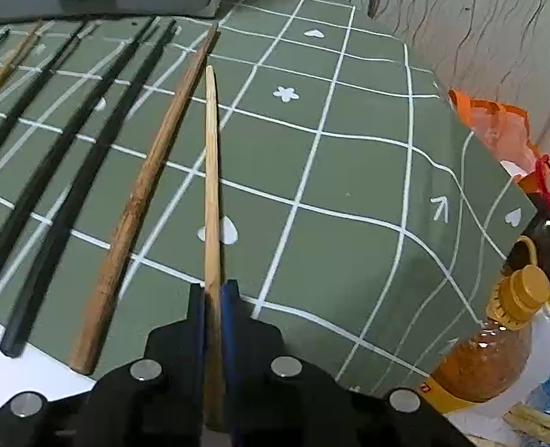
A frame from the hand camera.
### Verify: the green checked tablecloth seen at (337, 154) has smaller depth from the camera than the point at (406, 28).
yes

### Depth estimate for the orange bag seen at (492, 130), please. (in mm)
568

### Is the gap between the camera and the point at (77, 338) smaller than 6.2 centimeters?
no

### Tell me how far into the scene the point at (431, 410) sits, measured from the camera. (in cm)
7

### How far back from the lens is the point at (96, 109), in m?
0.18

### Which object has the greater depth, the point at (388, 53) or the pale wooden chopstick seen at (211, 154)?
point at (388, 53)

